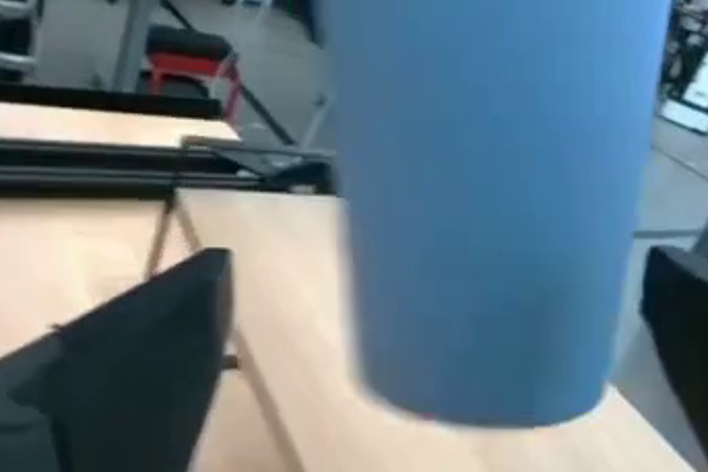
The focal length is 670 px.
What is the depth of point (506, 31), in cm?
11.7
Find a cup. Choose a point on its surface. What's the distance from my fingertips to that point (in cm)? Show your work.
Where the fingertips would meet: pixel (437, 273), depth ≈ 10.9 cm
Cup: pixel (494, 114), depth ≈ 12.1 cm
Ahead = object depth − fingertip depth = 12.1 − 10.9 = 1.2 cm
Right of the fingertips ≈ 1.2 cm
Down from the fingertips ≈ -2.7 cm
Total distance = √(ahead² + right² + down²) = √(1.2² + 1.2² + (-2.7)²) = 3.2 cm
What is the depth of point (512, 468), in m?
0.28
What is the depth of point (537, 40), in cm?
11.7
